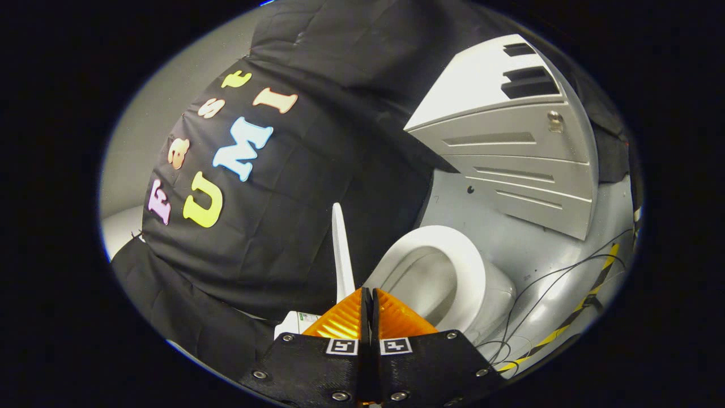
The distance from the grey floor @ (x=510, y=238) to the grey slatted panel @ (x=510, y=147) is 588 mm.
The distance from point (x=450, y=183) to point (x=286, y=249) is 1100 mm.
The distance from point (x=361, y=277) to point (x=405, y=200) is 645 mm.
The distance from point (x=413, y=208) to point (x=220, y=209) is 1220 mm.
From the viewpoint of this photo, the grey slatted panel @ (x=510, y=147) is 233 mm away.
Between the grey floor @ (x=510, y=238) and point (x=450, y=183), the more distant from the lens is point (x=450, y=183).
